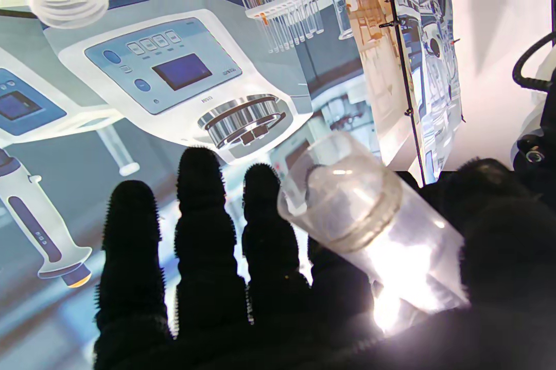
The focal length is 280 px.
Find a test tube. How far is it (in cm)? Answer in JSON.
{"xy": [128, 166], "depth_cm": 55.4}
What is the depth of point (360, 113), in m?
1.252
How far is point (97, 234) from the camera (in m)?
0.504
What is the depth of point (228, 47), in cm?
78.1
